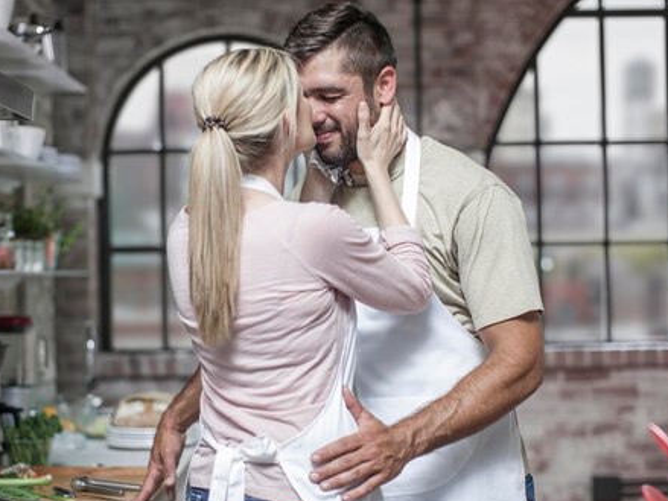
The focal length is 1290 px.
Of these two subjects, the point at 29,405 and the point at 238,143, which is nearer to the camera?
the point at 238,143

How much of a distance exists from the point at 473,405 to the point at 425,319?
263mm

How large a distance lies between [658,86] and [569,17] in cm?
57

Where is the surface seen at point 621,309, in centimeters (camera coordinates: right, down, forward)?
(142, 29, 645)

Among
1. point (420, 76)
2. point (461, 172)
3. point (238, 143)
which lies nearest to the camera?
point (238, 143)

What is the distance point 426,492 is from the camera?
2.44 meters

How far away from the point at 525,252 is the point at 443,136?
3.76m

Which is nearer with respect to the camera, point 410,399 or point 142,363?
point 410,399

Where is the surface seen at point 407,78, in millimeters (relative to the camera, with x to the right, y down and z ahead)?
(341, -805, 6080)

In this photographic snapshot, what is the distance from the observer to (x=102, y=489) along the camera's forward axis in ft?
10.2

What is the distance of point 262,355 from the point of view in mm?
2054

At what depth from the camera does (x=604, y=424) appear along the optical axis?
6142 mm

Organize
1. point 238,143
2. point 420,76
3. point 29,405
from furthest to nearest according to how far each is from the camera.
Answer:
point 420,76, point 29,405, point 238,143

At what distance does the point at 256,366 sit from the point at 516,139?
4.52m

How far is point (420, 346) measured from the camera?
8.01 ft

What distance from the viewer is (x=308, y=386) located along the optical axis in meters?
2.07

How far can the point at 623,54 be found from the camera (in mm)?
6451

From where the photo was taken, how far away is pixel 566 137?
6441 mm

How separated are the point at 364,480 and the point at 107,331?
4.32m

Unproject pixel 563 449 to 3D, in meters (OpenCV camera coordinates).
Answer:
(1.08, 0.94, 6.12)

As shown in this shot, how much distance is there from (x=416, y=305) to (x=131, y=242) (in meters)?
4.30

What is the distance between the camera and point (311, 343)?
6.72 feet
